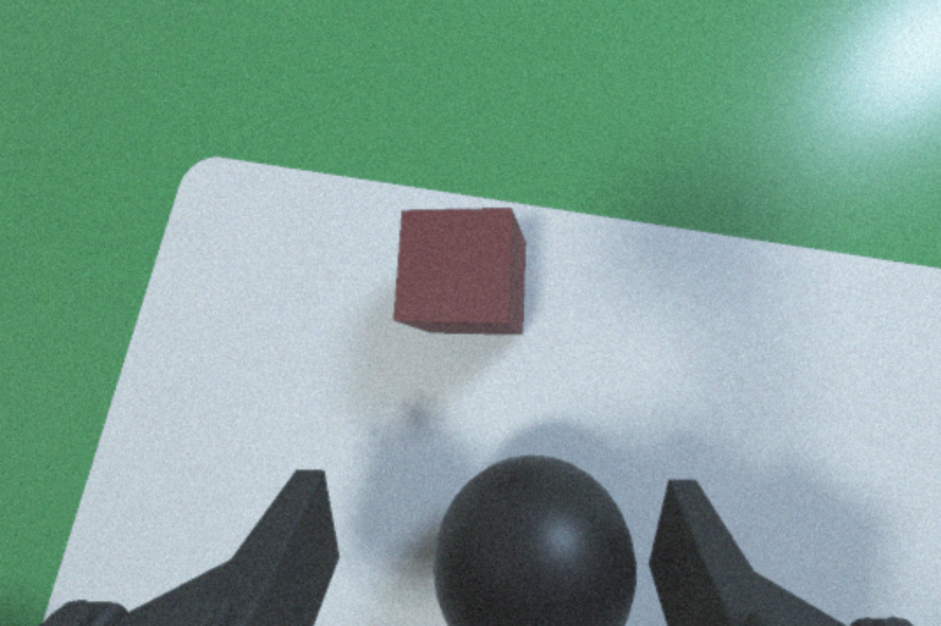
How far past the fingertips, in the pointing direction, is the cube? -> 2.9 cm.
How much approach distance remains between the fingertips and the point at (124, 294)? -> 6.8 cm.
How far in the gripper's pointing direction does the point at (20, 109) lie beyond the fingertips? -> 11.2 cm.
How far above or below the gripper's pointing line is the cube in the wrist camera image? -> 4.1 cm up.
